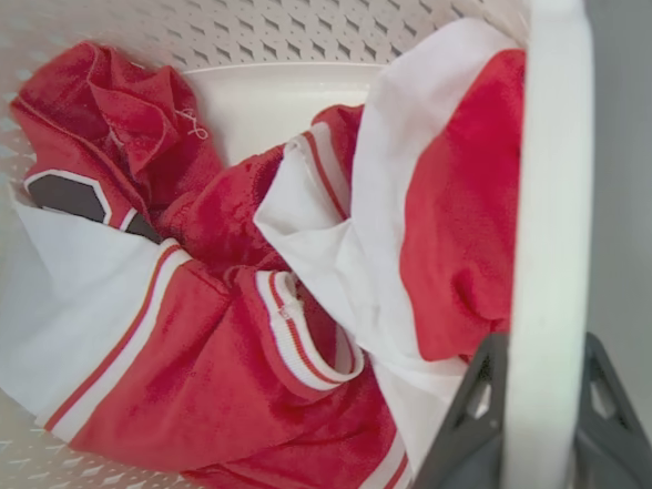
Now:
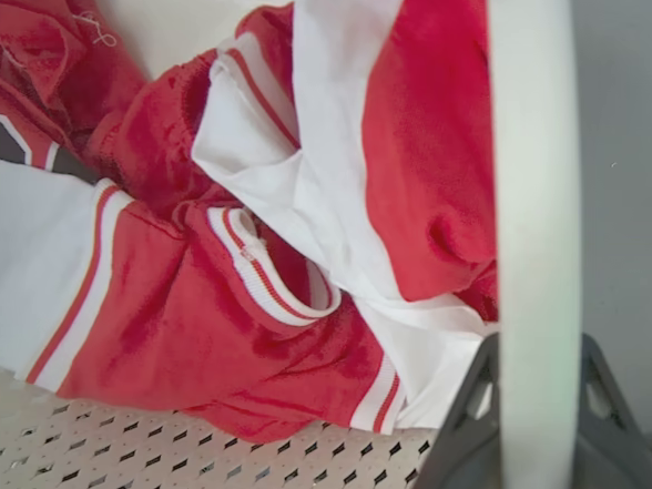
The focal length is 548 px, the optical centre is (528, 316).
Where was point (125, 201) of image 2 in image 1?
moved
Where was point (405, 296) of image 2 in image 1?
moved
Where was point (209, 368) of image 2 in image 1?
moved
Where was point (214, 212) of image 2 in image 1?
moved
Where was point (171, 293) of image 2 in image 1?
moved
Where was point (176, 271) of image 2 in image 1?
moved
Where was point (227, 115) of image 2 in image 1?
moved
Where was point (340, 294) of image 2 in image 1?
moved
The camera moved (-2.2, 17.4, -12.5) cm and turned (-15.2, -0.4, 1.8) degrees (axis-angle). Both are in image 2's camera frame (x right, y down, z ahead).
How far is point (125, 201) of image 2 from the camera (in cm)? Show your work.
Match in image 1: it moved, so can't triangulate
Estimated depth ≈ 20.0 cm
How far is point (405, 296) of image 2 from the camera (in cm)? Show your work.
Match in image 1: it moved, so can't triangulate
Estimated depth ≈ 18.4 cm
